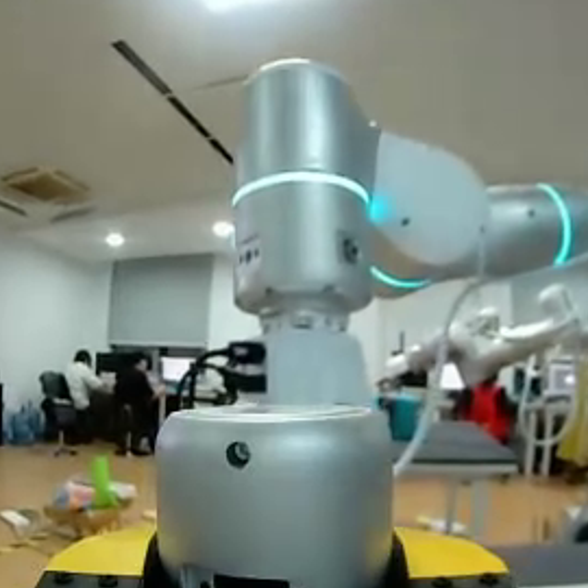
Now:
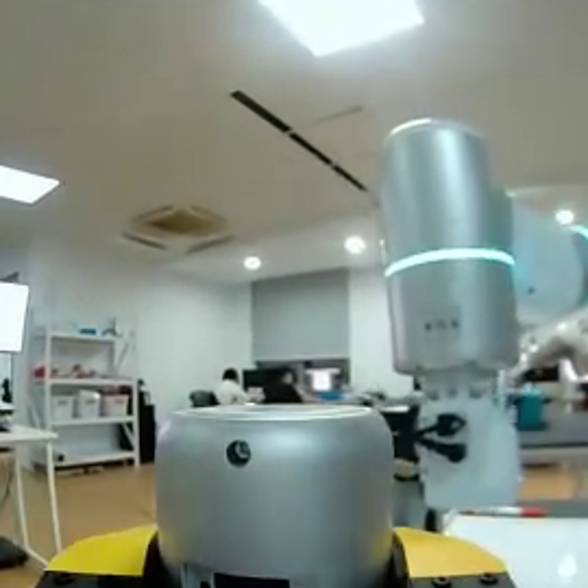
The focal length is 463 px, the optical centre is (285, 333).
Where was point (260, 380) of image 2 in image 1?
[113, 364]
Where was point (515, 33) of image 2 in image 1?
[434, 17]
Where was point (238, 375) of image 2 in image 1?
[91, 358]
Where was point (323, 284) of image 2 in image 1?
[187, 268]
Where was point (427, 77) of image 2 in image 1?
[329, 51]
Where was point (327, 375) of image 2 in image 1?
[182, 364]
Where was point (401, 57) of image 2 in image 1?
[304, 25]
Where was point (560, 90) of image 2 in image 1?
[470, 86]
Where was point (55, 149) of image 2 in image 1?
out of view
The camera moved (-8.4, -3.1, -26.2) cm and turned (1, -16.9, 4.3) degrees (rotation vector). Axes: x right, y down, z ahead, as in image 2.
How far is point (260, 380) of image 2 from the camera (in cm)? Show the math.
Match in image 1: (113, 364)
Lens distortion: too large to triangulate
Depth ≈ 612.3 cm
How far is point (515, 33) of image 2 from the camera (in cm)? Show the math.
Match in image 1: (434, 17)
Lens distortion: too large to triangulate
Depth ≈ 179.2 cm
